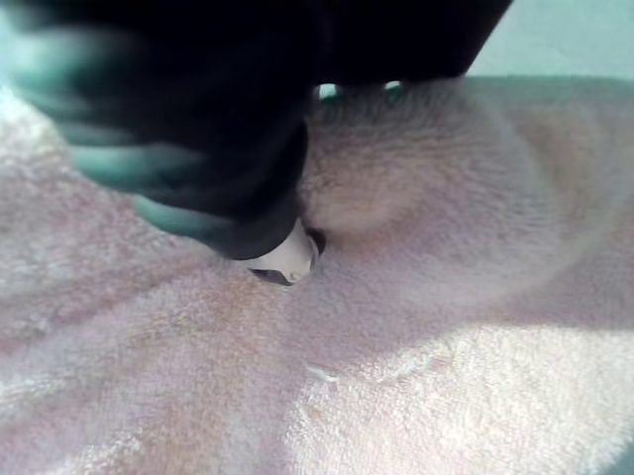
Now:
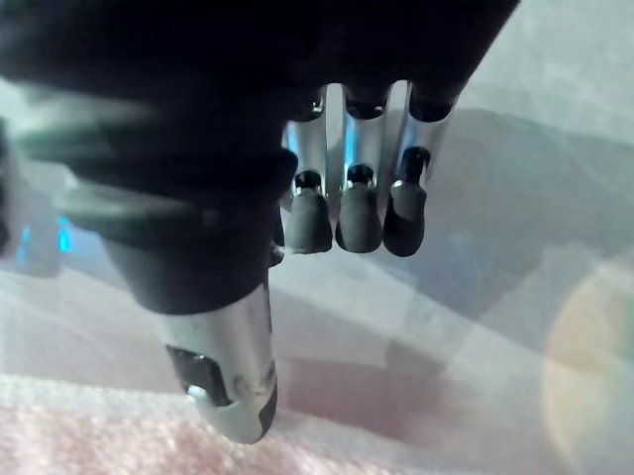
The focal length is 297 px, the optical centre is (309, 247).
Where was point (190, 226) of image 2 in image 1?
on the gripper
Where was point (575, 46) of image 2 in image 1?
out of view
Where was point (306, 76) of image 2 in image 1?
on the gripper
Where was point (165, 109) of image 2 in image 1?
on the gripper
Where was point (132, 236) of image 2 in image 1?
on the gripper
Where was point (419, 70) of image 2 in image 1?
on the gripper
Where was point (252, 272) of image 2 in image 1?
on the gripper
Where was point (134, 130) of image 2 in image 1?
on the gripper
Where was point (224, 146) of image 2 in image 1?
on the gripper
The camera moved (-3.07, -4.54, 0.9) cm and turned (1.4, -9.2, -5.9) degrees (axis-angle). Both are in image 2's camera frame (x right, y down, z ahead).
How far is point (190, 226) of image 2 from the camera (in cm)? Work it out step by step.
Match in image 1: it moves with the camera, so can't triangulate
Estimated depth: about 5.3 cm
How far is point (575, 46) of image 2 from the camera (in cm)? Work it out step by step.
Match in image 1: out of view, so can't triangulate
Estimated depth: about 10.4 cm
